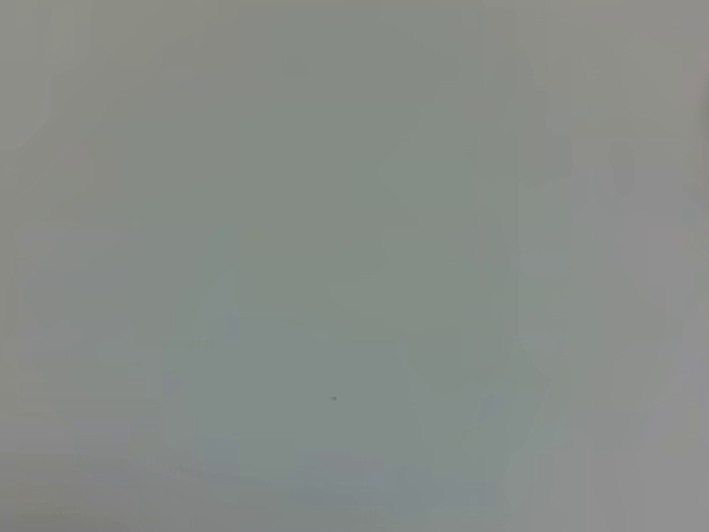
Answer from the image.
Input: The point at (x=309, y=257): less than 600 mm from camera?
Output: Yes.
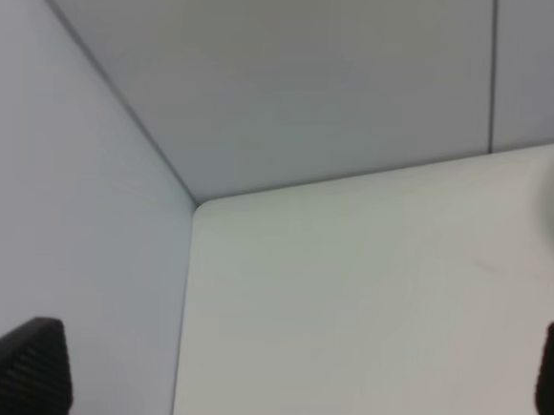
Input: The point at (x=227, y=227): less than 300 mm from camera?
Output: No.
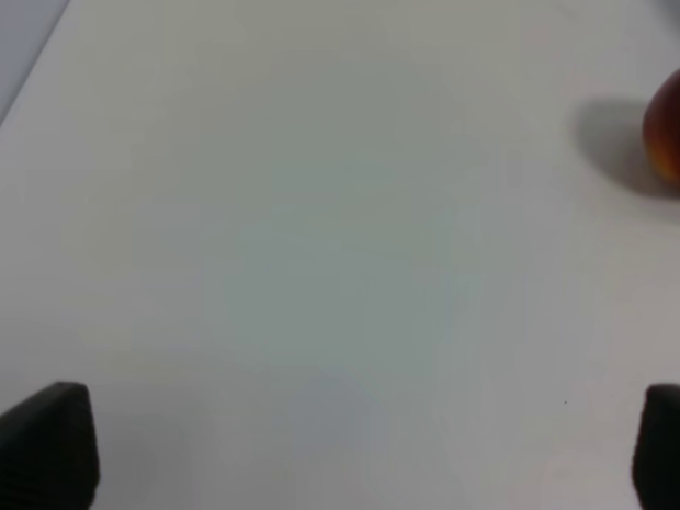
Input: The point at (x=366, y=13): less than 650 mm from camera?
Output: Yes.
